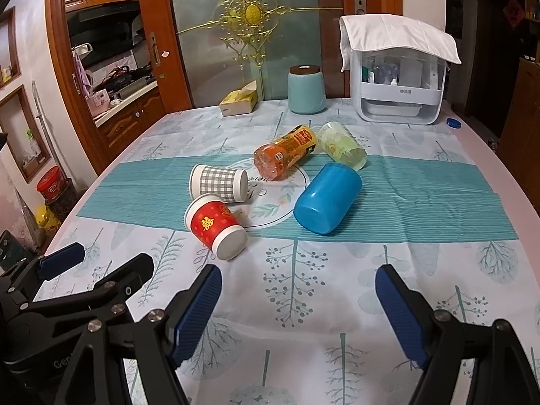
If the image is turned a quarter turn clockwise, does the grey checked paper cup at (219, 181) end up higher or lower than the pale green cup at (342, 145)?
1. higher
2. lower
1. higher
Does moving the grey checked paper cup at (219, 181) a short way to the right in the image take it farther from the blue plastic cup at (328, 198)?
1. no
2. yes
1. no
From the camera's viewpoint, should the red paper cup at (216, 226) be moved left or right to close the sideways gap to the blue plastic cup at (328, 198)?
1. left
2. right
2. right
Which side of the pale green cup at (342, 145), right or left from the camera's view, can a gripper come in from sideways with no risk of bumping the red paper cup at (216, 226)?
1. right
2. left
1. right
